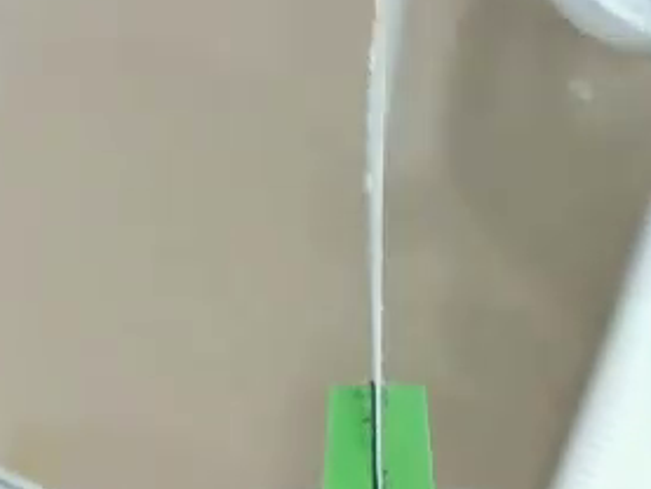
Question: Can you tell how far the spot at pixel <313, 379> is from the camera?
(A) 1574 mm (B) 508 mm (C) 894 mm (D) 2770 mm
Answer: (B) 508 mm

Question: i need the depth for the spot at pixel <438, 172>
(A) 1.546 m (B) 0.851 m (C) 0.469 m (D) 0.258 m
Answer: (C) 0.469 m

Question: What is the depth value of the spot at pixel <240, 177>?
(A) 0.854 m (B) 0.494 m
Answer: (B) 0.494 m

